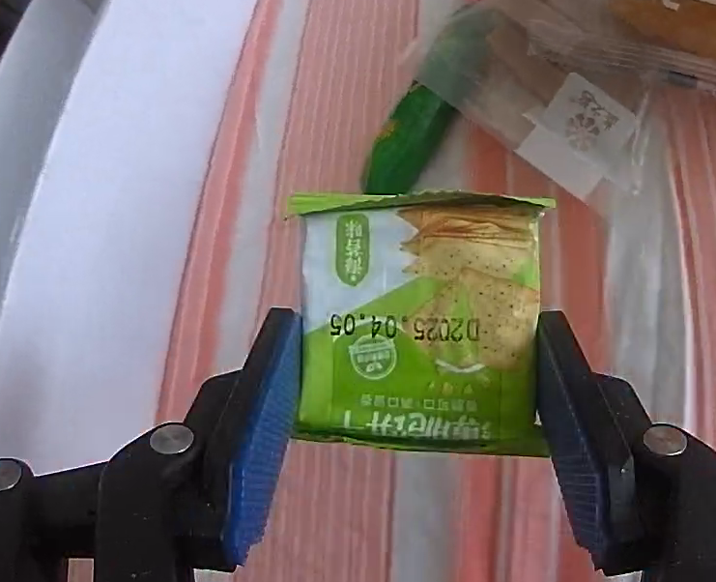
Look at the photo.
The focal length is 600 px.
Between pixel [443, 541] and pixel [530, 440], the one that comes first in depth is pixel [530, 440].
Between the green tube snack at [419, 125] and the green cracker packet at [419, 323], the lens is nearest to the green cracker packet.
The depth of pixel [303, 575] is 22.7cm.
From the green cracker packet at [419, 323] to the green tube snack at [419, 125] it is 13.6cm.
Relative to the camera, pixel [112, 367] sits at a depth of 29.8cm.
